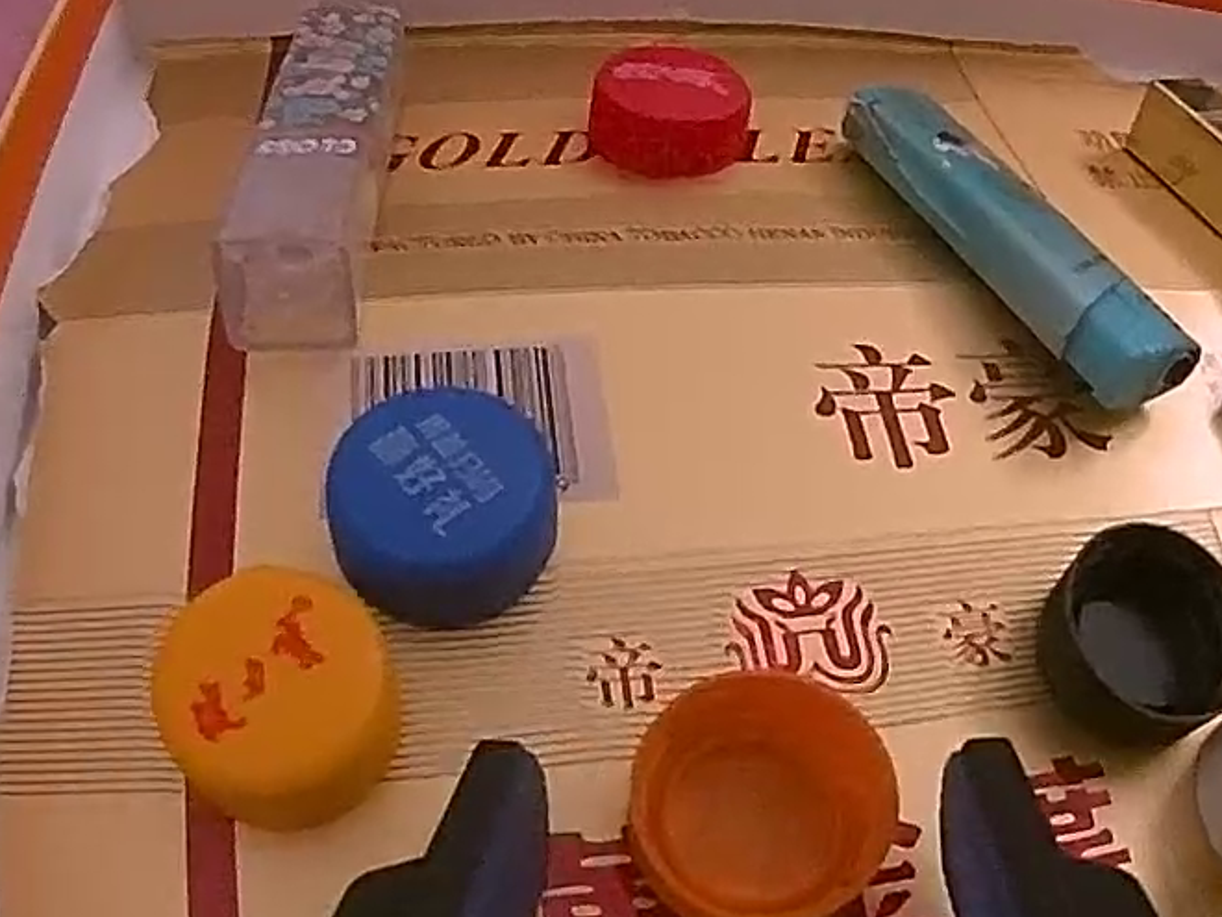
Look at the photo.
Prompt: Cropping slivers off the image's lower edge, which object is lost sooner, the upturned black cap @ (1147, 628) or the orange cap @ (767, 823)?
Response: the orange cap

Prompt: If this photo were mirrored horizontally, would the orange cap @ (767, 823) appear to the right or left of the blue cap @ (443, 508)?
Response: left

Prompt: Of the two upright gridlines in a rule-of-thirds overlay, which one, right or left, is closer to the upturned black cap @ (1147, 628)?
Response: right

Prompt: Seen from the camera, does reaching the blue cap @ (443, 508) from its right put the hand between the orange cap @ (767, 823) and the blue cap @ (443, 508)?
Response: yes

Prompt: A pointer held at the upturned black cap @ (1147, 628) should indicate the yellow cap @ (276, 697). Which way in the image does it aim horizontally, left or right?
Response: left

